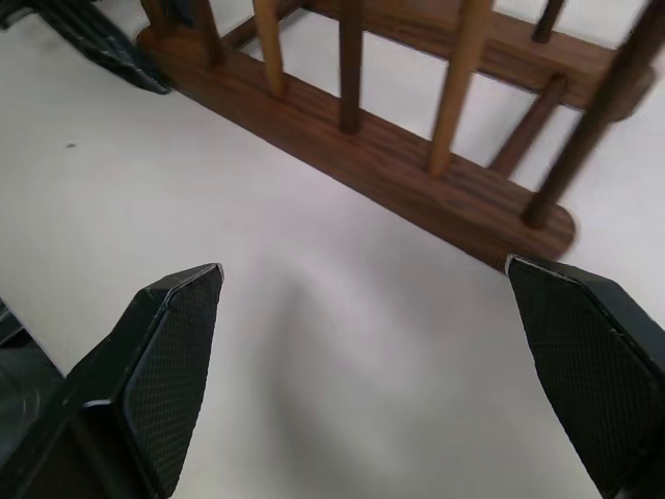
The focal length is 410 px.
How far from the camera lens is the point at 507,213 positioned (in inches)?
5.30

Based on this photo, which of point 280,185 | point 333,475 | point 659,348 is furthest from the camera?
point 280,185

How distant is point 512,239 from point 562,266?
4.7 cm

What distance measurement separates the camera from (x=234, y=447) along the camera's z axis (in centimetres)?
11.6

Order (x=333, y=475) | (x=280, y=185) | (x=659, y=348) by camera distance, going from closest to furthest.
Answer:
(x=659, y=348), (x=333, y=475), (x=280, y=185)

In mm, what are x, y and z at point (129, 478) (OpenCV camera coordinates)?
(-30, 34, 61)

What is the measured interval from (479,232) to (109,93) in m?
0.193

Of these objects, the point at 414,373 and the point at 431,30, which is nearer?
the point at 414,373

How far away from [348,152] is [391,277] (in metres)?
0.050

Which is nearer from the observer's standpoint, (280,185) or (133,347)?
(133,347)

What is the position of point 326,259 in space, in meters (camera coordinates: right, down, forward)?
(0.000, 0.004, 0.148)

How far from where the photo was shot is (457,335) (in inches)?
5.08

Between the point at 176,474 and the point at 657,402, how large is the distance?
0.075 m

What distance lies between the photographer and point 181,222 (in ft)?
0.523

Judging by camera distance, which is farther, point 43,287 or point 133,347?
point 43,287

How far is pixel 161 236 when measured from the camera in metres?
0.156

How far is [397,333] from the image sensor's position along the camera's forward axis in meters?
0.131

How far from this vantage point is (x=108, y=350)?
6.1 centimetres

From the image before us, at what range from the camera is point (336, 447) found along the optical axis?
115 mm

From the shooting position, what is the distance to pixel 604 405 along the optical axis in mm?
66

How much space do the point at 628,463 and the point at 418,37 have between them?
203 millimetres

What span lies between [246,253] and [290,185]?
35mm

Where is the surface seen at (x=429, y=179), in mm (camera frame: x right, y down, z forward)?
(36, -24, 143)
